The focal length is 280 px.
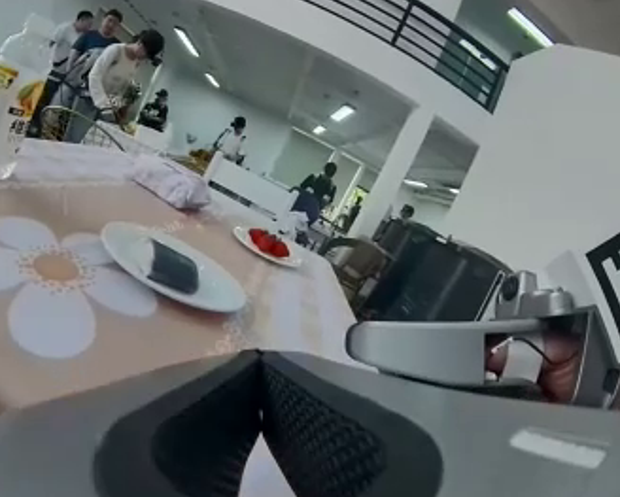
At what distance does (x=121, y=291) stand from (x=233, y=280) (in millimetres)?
135

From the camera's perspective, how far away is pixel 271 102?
4596 mm

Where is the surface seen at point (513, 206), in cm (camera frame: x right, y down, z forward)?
(196.7, -35.1, 252.0)

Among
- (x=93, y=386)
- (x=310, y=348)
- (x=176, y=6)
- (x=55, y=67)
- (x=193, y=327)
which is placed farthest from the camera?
(x=176, y=6)

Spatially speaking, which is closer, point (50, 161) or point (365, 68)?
point (50, 161)

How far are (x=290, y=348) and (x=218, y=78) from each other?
537.0cm

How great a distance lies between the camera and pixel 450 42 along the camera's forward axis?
10.016ft

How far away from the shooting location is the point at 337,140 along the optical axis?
467.9cm

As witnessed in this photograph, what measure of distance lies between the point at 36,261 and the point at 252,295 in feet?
0.80

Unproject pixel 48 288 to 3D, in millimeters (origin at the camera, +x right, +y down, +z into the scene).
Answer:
(-193, 36, 161)

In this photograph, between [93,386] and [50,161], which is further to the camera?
[50,161]

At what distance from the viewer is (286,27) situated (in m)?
2.69

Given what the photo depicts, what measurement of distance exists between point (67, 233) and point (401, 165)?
3.48m

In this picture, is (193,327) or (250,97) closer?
(193,327)

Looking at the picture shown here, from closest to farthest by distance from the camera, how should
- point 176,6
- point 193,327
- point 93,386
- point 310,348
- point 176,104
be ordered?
point 93,386 → point 193,327 → point 310,348 → point 176,6 → point 176,104

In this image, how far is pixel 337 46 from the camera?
9.302 ft

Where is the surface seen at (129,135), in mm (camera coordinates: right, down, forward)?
(-1244, -782, 1631)

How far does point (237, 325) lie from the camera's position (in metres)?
0.28

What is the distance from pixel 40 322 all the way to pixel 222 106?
17.126 feet

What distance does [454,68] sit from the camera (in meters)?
3.15

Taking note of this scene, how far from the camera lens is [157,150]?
174.9cm

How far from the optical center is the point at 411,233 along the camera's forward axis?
268.2 cm

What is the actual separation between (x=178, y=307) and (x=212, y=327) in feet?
0.12
